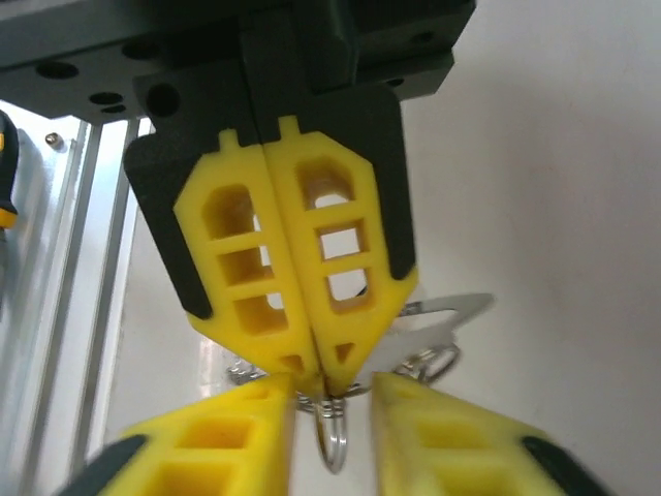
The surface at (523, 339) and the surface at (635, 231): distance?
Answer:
Looks like 9.7 centimeters.
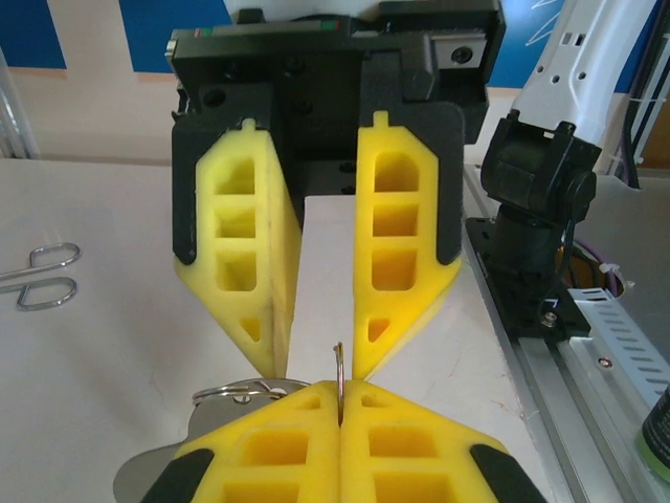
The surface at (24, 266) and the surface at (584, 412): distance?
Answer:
Looks like 51.1 centimeters.
